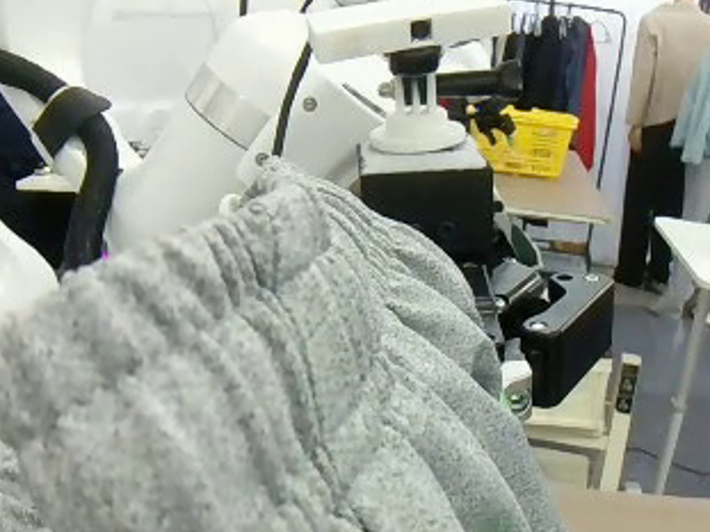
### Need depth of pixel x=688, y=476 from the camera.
~8 ft.

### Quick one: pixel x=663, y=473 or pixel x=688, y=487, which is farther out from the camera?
Pixel x=688, y=487.

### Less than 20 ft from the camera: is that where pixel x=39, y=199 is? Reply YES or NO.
YES.

